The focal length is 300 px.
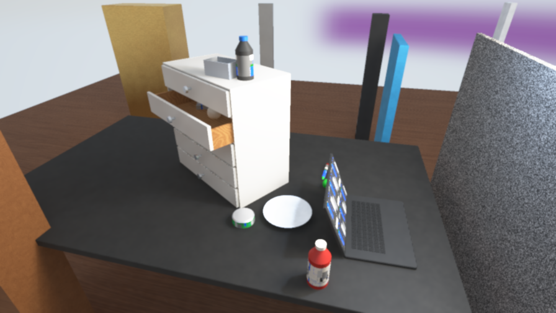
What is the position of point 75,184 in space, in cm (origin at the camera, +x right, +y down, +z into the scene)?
(-92.5, 12.6, 137.1)

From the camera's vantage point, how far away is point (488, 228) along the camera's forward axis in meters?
1.051

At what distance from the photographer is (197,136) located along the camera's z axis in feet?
3.471

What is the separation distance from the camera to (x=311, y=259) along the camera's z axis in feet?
2.808

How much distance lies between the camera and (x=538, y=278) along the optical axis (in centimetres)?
76.9

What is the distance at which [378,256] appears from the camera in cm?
99.4

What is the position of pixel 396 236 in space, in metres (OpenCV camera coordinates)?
(0.424, 0.284, 1.071)

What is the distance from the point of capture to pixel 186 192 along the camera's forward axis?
1313 mm

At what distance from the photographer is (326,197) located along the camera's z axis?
0.954 m

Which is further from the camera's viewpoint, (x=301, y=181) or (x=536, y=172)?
(x=301, y=181)

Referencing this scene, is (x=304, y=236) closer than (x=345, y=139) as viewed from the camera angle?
Yes

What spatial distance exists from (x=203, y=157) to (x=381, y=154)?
3.020 ft

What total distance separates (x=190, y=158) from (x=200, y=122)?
44.1cm

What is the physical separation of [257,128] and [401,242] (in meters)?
0.651

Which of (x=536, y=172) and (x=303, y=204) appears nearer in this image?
(x=536, y=172)

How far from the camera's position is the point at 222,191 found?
126.5 centimetres

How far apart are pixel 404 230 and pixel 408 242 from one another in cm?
5.8
